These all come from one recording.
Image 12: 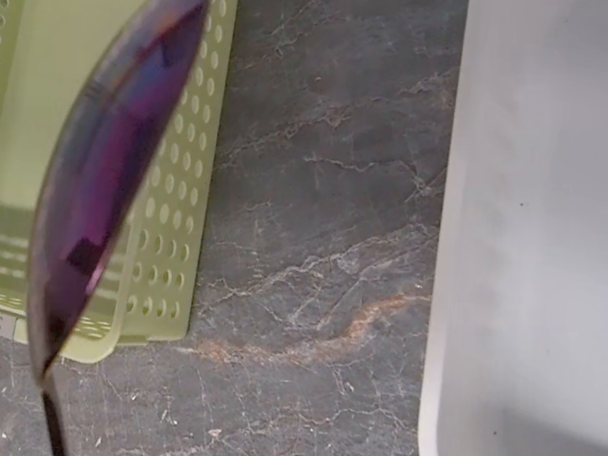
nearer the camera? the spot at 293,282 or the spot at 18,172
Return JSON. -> {"result": "spot at 293,282"}
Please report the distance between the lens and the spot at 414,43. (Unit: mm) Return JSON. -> {"result_mm": 337}
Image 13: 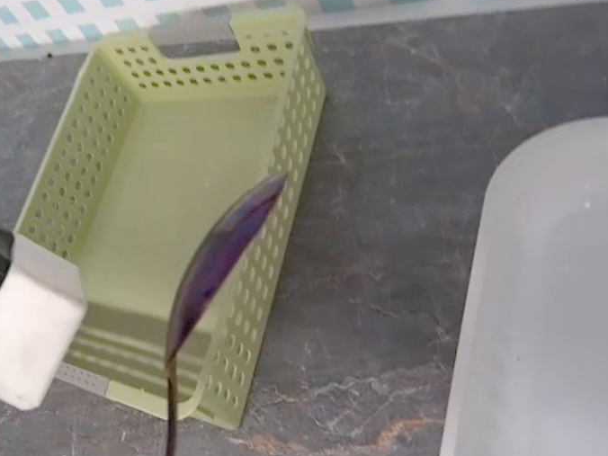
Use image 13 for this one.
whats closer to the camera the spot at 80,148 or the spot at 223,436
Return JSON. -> {"result": "spot at 223,436"}
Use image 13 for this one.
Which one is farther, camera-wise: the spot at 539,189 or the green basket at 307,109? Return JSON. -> {"result": "green basket at 307,109"}
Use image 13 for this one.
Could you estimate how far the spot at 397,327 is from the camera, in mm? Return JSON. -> {"result_mm": 442}
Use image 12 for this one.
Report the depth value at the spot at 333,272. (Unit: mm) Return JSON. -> {"result_mm": 330}
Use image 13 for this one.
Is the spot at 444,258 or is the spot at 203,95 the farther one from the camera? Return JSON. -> {"result": "spot at 203,95"}
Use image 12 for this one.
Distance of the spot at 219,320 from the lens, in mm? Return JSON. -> {"result_mm": 345}
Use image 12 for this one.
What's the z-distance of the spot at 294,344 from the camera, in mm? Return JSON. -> {"result_mm": 330}
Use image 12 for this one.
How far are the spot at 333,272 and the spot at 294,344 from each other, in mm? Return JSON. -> {"result_mm": 39}
